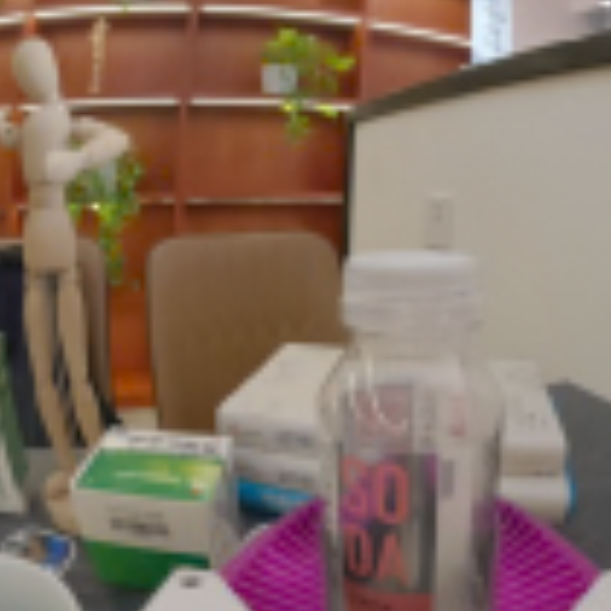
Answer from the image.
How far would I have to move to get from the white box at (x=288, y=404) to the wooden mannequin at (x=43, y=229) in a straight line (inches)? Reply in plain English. approx 8.0 inches
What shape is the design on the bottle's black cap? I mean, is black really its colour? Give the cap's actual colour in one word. White
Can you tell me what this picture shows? A clear bottle stands in front of a purple tray-like item, with small boxes, a wooden mannequin, a brown chair and reddish-brown shelves with plants around and behind it.
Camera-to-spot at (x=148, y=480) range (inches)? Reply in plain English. Close to 10.2 inches.
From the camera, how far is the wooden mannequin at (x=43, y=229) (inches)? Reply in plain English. Maybe 11.5 inches.
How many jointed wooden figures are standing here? Just one
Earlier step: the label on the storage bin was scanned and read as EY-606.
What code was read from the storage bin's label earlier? The storage bin's label was read as EY-606.
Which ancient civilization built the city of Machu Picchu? Machu Picchu was built by the Inca.
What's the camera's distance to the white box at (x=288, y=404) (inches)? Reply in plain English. About 13.8 inches from the camera.
